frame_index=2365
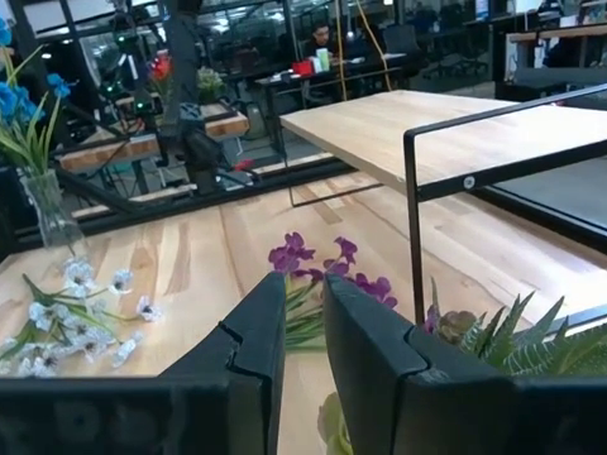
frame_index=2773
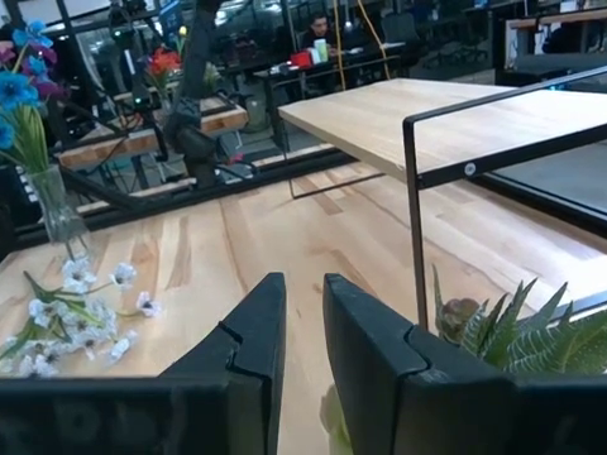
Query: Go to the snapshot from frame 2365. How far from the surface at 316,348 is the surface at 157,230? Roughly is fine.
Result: 0.42 meters
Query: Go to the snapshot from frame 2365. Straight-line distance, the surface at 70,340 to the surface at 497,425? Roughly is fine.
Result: 0.45 meters
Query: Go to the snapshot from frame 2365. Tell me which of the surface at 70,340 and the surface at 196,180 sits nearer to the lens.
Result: the surface at 70,340
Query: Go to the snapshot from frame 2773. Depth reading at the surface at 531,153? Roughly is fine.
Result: 0.27 meters
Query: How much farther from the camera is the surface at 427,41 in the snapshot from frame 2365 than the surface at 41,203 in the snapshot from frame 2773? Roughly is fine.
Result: 4.00 meters
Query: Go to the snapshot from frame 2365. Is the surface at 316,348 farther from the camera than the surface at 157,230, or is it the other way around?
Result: the surface at 157,230
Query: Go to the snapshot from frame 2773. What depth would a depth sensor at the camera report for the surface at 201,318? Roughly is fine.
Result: 0.42 meters
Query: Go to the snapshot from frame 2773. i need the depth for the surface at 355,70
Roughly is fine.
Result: 4.56 meters
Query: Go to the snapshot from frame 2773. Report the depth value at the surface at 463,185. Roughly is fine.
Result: 0.60 meters
